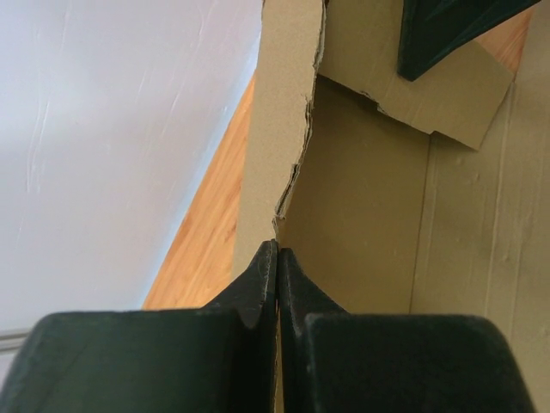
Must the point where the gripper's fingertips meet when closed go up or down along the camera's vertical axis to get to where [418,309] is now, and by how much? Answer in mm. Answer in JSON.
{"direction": "down", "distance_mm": 67}

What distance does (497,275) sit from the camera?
0.808 feet

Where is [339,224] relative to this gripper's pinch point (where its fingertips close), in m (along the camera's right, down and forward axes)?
(0.042, -0.009, 0.082)

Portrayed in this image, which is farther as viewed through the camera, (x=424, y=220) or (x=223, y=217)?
(x=223, y=217)

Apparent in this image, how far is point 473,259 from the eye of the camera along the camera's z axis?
0.849ft

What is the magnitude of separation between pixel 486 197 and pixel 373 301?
0.12m

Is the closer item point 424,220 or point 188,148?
point 424,220

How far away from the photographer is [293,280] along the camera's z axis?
9.9 cm

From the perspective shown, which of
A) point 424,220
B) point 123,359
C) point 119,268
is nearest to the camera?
point 123,359

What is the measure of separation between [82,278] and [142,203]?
7.48 inches

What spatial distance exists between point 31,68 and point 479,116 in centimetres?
47.2

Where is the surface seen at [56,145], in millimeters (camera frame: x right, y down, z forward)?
(-306, -87, 453)

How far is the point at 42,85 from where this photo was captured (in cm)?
40.4

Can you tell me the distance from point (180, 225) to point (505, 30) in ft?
1.77

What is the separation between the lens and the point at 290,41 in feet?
0.55

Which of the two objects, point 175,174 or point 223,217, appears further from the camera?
point 175,174

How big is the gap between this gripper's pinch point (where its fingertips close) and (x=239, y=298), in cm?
6.4

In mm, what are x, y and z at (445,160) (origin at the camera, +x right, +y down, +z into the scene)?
(140, -41, 282)

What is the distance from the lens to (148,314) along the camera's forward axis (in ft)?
0.11

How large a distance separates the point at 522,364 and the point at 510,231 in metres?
0.09

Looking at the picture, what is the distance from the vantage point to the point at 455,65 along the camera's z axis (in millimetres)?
217

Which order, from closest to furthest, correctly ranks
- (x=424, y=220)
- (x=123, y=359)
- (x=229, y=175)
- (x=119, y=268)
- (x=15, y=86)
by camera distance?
(x=123, y=359) → (x=424, y=220) → (x=15, y=86) → (x=229, y=175) → (x=119, y=268)

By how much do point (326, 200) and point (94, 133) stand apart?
39.4 cm

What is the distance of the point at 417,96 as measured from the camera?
0.22 m

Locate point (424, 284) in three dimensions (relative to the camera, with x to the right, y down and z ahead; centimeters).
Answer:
(12.3, 6.4, 28.4)

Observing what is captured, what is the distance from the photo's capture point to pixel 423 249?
0.946 ft

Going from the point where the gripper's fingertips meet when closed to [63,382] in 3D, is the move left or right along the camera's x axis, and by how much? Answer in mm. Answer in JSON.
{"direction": "left", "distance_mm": 19}
